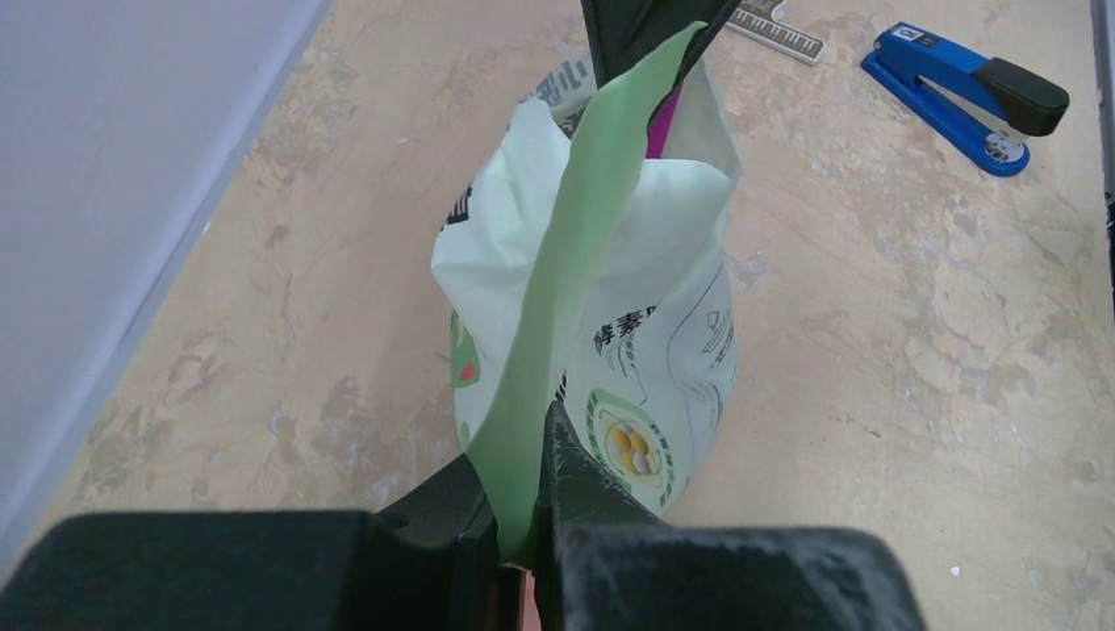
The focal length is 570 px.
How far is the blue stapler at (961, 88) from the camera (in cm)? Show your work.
Actual size ≈ 13.9 cm
Endpoints: (880, 34), (1033, 136)
Size in the image = √((1033 − 880)² + (136 − 34)²) = 184 px
Distance = focal length × actual size / size in the image = 570 × 13.9 / 184 = 43.1 cm
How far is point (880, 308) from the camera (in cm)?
40.4
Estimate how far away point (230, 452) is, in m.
0.405
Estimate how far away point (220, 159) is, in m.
0.509
